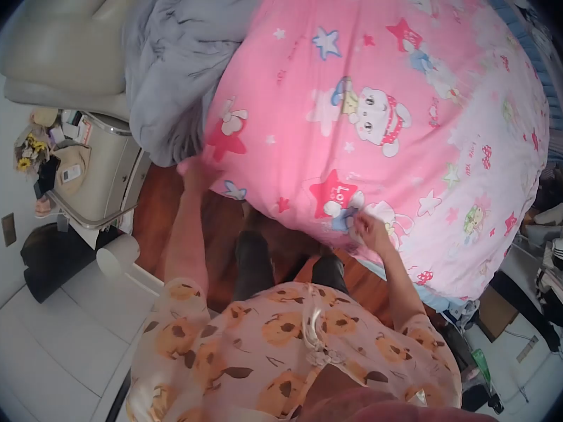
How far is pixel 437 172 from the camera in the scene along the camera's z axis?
57.8 centimetres

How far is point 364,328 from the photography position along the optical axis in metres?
0.278

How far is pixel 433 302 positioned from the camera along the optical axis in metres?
0.965

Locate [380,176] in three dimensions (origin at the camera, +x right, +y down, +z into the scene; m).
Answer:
(0.289, -0.103, 0.580)

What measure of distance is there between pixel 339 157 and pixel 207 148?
35.5 centimetres

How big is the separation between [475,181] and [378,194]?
1.550 ft

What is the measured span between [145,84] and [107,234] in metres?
1.074

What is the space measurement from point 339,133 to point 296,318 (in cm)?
46.3

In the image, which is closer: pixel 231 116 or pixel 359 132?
pixel 231 116

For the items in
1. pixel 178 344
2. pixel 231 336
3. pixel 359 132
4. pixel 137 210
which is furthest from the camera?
pixel 137 210

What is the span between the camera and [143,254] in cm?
119.6

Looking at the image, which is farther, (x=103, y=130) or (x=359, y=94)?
(x=103, y=130)

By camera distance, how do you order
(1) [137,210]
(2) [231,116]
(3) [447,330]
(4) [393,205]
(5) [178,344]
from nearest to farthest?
(5) [178,344] → (2) [231,116] → (4) [393,205] → (1) [137,210] → (3) [447,330]

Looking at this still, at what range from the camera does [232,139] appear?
0.494 m

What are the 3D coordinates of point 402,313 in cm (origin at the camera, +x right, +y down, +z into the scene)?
(25.9, 21.4, 36.9)

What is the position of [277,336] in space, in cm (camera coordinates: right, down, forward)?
(-0.4, 15.7, 24.0)

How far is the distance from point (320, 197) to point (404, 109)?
374mm

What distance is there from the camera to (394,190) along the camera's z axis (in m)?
0.590

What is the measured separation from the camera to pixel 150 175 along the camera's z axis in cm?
99.0

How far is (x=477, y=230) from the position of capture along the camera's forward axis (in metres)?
0.648

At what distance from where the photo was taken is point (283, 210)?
0.630 m

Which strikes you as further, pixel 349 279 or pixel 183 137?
pixel 349 279

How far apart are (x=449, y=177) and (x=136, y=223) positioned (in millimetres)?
1582
